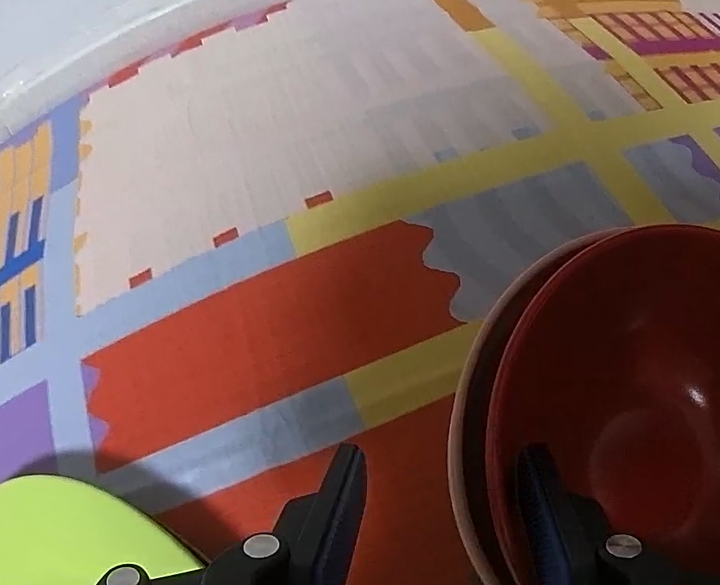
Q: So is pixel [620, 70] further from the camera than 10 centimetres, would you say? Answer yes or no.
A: Yes.
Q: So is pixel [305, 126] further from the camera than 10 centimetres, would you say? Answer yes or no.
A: Yes.
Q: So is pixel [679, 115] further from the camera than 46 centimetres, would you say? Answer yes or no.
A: No.
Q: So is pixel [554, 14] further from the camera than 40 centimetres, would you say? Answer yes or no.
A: No.
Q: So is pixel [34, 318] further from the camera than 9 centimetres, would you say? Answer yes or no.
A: Yes.
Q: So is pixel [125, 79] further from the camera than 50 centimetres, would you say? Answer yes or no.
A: No.
